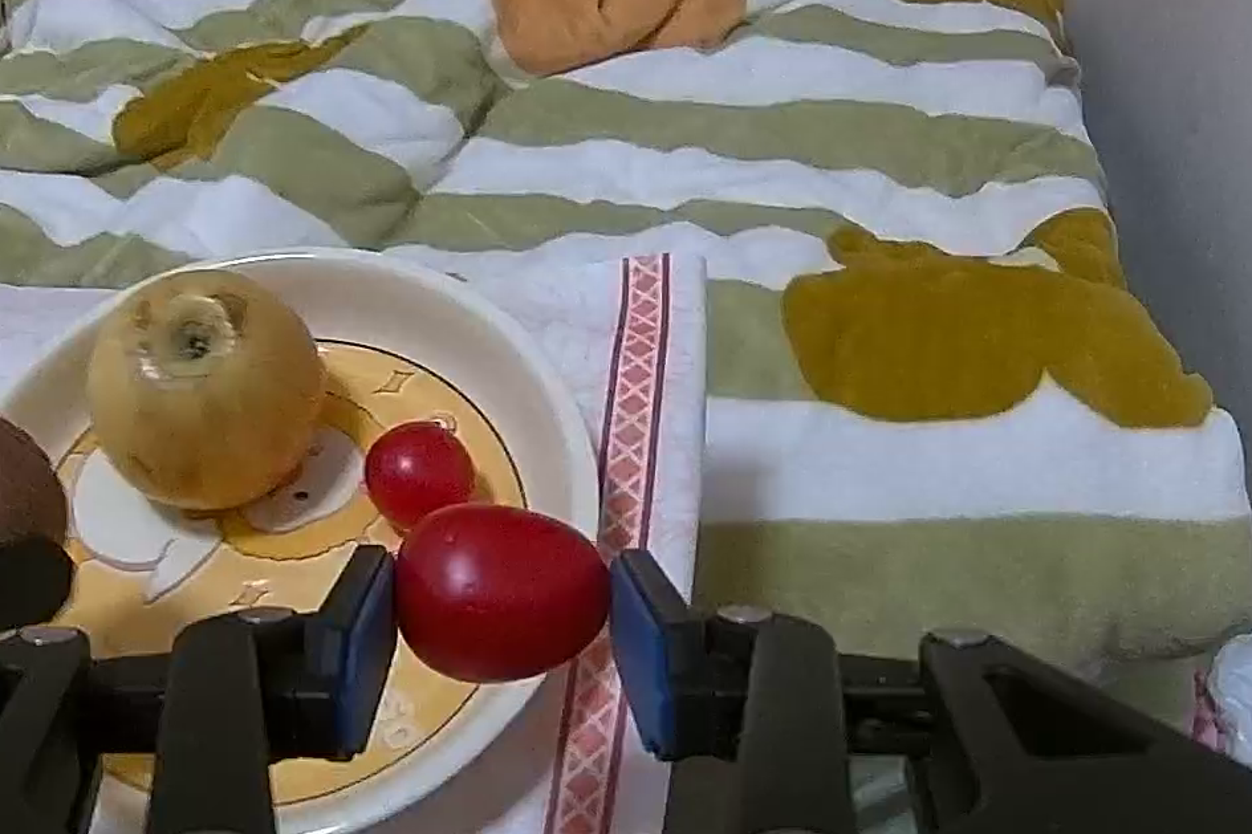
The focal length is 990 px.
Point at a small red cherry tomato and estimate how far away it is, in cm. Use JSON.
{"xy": [500, 595], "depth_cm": 13.5}
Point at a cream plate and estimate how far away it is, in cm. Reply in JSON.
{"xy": [413, 344], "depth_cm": 32.6}
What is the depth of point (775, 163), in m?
0.670
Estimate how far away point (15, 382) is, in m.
0.302
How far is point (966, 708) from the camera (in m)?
0.075
